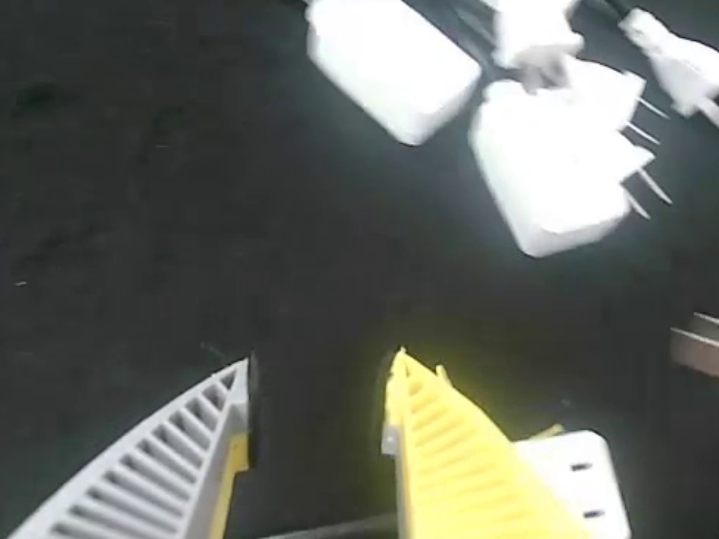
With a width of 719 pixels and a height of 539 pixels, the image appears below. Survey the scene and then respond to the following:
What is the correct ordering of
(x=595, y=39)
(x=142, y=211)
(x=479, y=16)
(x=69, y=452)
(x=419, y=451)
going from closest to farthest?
(x=419, y=451) → (x=69, y=452) → (x=142, y=211) → (x=479, y=16) → (x=595, y=39)

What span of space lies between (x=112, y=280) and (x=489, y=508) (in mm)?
139

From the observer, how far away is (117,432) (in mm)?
177

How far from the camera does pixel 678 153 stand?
24.6 cm

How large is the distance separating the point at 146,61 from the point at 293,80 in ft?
0.16

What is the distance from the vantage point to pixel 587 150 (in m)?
0.22

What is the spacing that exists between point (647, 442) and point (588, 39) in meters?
0.15

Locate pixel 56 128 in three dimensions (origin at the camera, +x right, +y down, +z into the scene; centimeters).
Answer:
(-9.5, -4.4, 20.8)

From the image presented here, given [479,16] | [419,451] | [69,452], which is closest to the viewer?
[419,451]

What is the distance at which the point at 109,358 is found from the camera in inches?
7.24

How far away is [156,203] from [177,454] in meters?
0.12

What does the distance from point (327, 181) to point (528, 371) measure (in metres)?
0.09

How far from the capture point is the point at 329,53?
0.22m

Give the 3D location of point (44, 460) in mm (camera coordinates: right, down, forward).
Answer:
(-82, 50, 171)

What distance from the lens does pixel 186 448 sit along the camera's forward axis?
98 millimetres

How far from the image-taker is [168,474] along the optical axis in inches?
3.60

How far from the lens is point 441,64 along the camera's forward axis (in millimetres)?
219

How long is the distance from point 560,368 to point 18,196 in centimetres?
17.2

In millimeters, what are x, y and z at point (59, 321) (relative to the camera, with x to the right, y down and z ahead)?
(-85, 15, 186)

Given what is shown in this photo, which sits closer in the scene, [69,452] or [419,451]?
[419,451]

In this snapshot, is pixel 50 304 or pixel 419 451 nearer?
pixel 419 451

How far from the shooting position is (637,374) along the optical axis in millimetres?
210

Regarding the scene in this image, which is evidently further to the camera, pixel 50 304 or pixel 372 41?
pixel 372 41
